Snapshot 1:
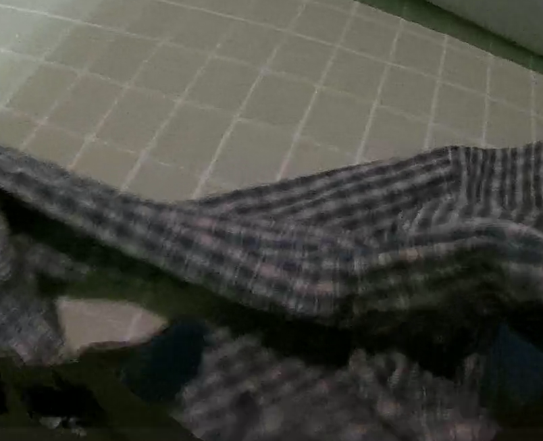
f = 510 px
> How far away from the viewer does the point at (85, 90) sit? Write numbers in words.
twelve inches
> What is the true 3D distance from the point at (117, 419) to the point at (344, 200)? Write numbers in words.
seven inches
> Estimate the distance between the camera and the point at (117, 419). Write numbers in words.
three inches
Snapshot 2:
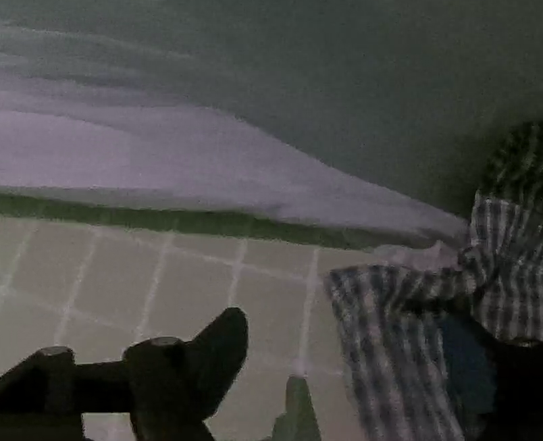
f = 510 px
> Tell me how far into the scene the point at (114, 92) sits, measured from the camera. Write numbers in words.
nine inches
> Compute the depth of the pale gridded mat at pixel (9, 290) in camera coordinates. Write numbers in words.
nine inches
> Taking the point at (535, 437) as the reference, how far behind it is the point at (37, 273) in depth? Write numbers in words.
six inches
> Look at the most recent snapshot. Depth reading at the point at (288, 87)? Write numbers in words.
nine inches
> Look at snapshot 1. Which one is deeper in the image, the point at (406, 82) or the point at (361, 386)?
the point at (406, 82)
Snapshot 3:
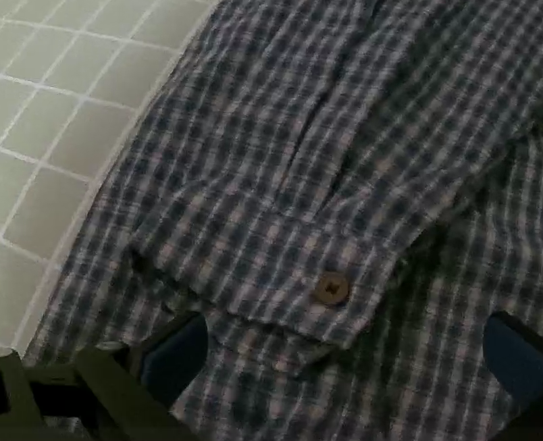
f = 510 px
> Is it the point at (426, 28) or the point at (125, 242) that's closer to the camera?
the point at (125, 242)
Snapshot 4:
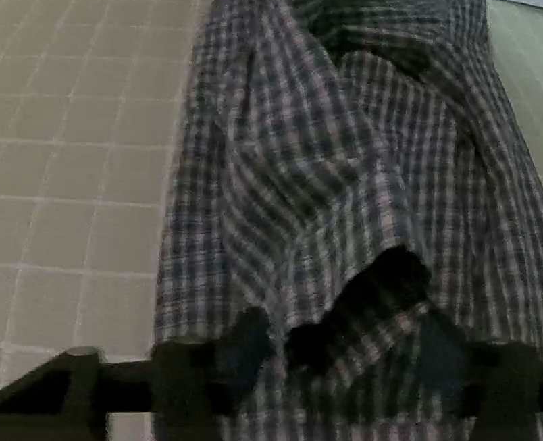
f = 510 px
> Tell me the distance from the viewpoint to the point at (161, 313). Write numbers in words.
nine inches
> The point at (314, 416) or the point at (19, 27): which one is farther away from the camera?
the point at (19, 27)
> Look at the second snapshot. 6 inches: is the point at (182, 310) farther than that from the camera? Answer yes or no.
yes
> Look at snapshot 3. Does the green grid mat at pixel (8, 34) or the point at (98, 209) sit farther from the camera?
the green grid mat at pixel (8, 34)
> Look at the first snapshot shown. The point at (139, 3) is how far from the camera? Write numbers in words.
fourteen inches
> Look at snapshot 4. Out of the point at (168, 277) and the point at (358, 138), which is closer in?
the point at (358, 138)
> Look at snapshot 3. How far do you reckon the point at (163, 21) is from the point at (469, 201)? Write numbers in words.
eight inches
